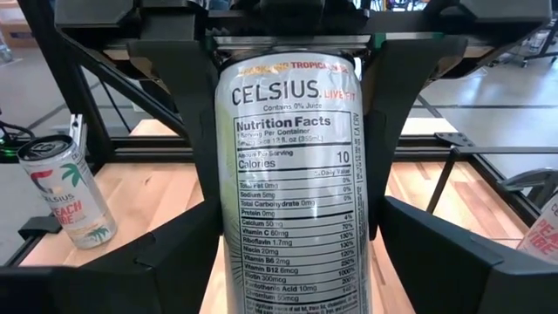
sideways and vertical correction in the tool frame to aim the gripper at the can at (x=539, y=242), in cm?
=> 24.1 cm right; 11.4 cm down.
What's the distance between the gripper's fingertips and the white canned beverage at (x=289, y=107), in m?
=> 0.041 m.
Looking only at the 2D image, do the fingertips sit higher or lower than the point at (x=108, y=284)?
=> Higher.
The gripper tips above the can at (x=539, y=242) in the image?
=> Yes.
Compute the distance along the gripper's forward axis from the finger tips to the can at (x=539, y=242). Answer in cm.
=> 12.8 cm.
